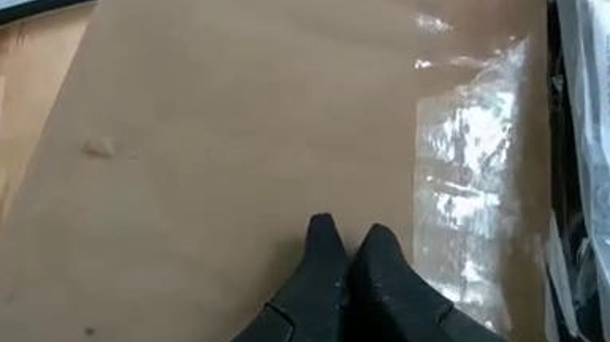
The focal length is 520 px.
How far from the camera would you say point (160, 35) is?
About 0.147 meters.
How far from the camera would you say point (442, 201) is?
About 0.120 meters.
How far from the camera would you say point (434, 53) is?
About 0.139 meters.
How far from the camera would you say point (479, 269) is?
About 0.115 meters.
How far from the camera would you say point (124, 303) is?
About 0.116 meters.
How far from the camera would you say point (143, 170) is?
About 0.129 meters.
